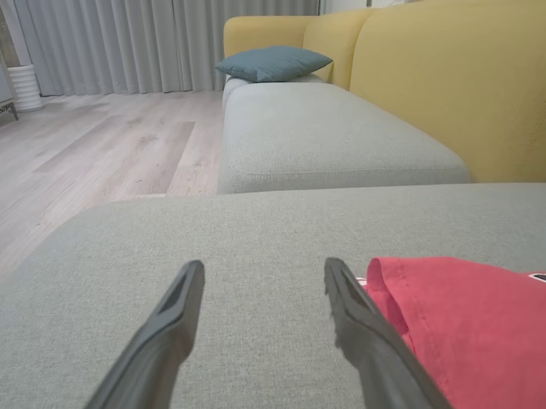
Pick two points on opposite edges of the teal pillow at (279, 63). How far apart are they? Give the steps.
Real size: about 64.9 cm
Edge pixels: (215, 67), (332, 60)
Apparent size = sqrt((332 - 215)^2 + (67 - 60)^2) = 117 px
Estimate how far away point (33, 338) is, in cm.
25.7
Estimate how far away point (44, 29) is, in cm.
301.0
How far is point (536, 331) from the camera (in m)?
0.196
